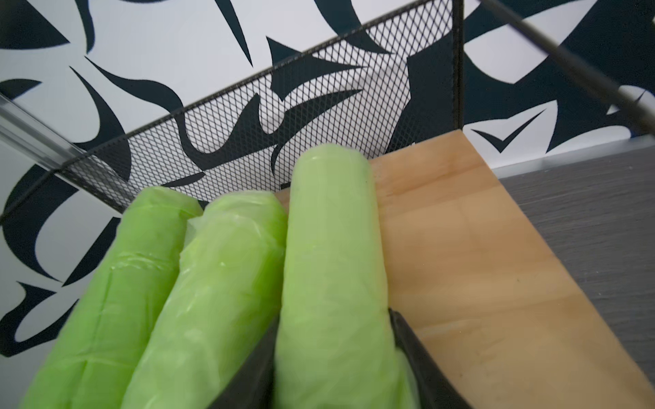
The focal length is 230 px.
the surface at [173, 100] distance from the surface at [460, 236]:
334 mm
depth of the surface at [263, 86]:
267 mm
the surface at [460, 236] depth estimate:
121 mm
the surface at [261, 61] depth beyond the surface at [152, 245]:
112 mm
